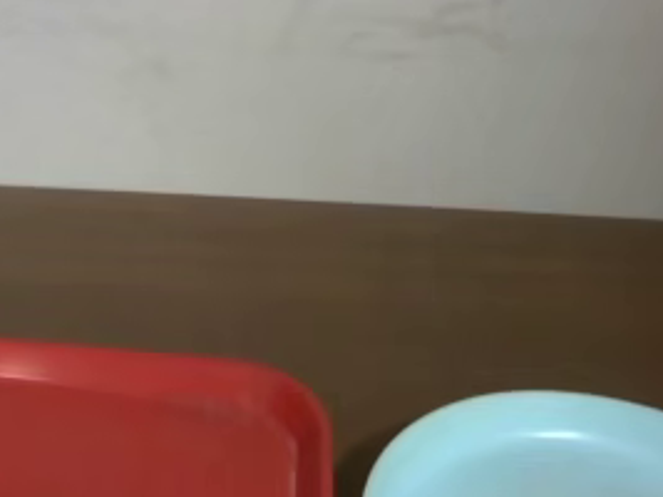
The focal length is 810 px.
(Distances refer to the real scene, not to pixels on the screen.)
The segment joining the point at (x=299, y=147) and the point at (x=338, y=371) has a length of 9 inches.
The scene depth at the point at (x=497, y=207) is 25 inches.
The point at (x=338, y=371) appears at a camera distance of 17 inches.
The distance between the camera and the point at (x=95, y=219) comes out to 22 inches.
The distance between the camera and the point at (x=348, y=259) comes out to 22 inches.
